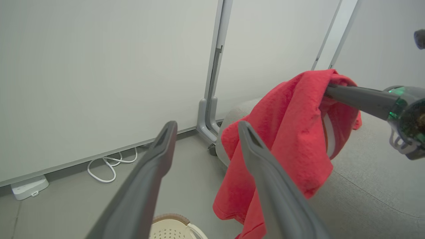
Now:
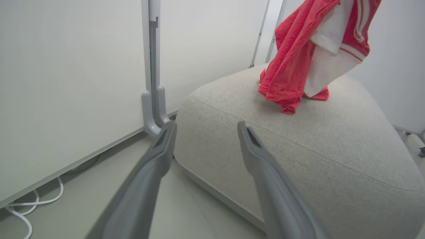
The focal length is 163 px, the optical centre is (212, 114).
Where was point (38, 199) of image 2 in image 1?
[121, 159]
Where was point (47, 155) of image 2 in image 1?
[135, 130]
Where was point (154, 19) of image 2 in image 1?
[219, 47]
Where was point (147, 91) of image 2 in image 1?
[204, 99]
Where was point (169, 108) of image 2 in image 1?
[218, 114]
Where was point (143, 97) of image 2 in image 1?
[201, 103]
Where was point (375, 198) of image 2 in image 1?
[368, 211]
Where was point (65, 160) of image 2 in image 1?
[143, 136]
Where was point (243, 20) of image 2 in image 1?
[299, 46]
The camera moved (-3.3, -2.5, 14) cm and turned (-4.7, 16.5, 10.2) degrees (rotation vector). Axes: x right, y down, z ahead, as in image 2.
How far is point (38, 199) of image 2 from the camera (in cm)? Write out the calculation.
Match in image 1: (121, 159)
Lens distortion: too large to triangulate
Depth by eye ~ 45.2 cm
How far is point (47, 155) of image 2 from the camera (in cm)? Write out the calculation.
Match in image 1: (135, 130)
Lens distortion: too large to triangulate
Depth by eye ~ 42.9 cm
